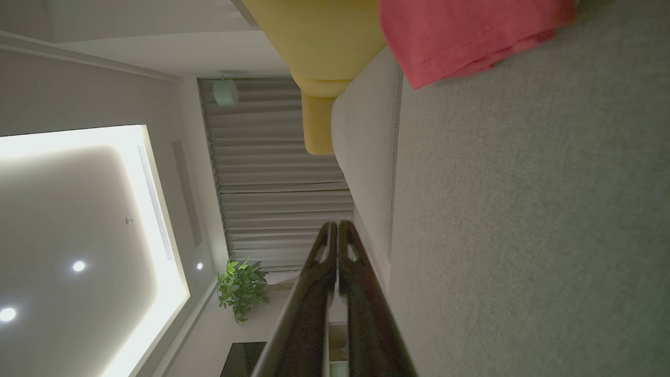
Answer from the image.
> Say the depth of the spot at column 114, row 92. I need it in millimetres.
The spot at column 114, row 92 sits about 2277 mm away.
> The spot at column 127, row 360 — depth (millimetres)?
Roughly 2470 mm.
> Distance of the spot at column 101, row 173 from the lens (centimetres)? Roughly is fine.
Depth: 233 cm.
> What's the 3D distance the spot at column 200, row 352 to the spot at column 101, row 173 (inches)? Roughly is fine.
84 in or so.
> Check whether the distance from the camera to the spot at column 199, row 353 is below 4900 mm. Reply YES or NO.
YES
